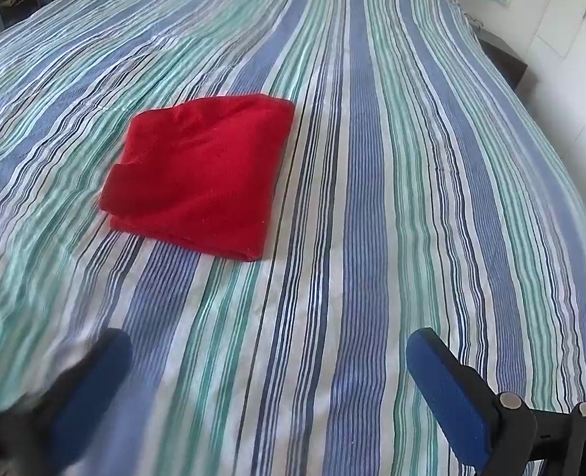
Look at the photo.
Give the depth of the surface at (146, 82) relative to the camera.
Options: 0.857 m | 0.468 m
=> 0.468 m
Distance of the surface at (126, 10) from the lens?
Options: 0.724 m | 0.353 m
=> 0.724 m
What's the distance to the surface at (133, 446) from the camera position?
Options: 0.356 m | 0.103 m | 0.192 m
=> 0.192 m
What's the camera depth reading for the surface at (44, 243)?
Options: 0.276 m | 1.824 m | 0.518 m | 0.972 m
=> 0.276 m
Between the surface at (133, 446) and the surface at (126, 10), how far is it?
Options: 4.569 m | 0.535 m | 2.235 m | 1.093 m
=> 1.093 m
Could you estimate how far the surface at (91, 331) is from the camera?
Options: 0.238 m | 0.485 m | 0.117 m | 0.987 m
=> 0.238 m
